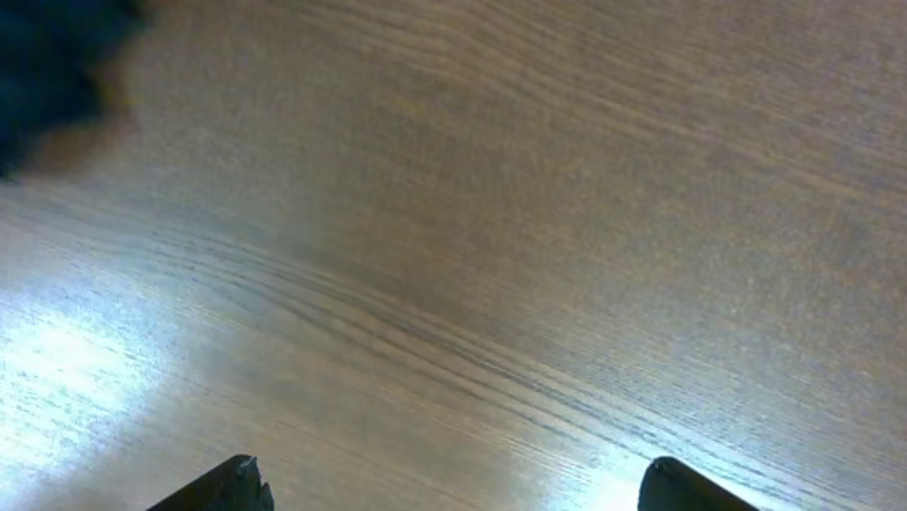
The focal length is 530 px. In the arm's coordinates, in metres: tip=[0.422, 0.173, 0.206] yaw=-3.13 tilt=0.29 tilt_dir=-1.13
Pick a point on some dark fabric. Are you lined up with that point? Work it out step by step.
Dark fabric: pixel (21, 48)
Spot straight below the gripper: (500, 292)
Gap right in the picture: about -0.293 m
Gap up in the picture: about 0.144 m
Picture right, in the arm's axes = (cos(yaw), sin(yaw)) = (cos(-3.13), sin(-3.13)) = (-1.000, -0.012)
Picture up, in the arm's axes = (-sin(yaw), cos(yaw)) = (0.012, -1.000)
Move = gap right * picture right + gap up * picture up = -0.293 * (-1.000, -0.012) + 0.144 * (0.012, -1.000) = (0.295, -0.140) m
Goal = tip + move = (0.422, 0.173) + (0.295, -0.140) = (0.717, 0.033) m
Distance to move = sqrt(0.295^2 + (-0.140)^2) = 0.327 m
Lined up (within 0.02 m)? 0.327 >= 0.02, so no
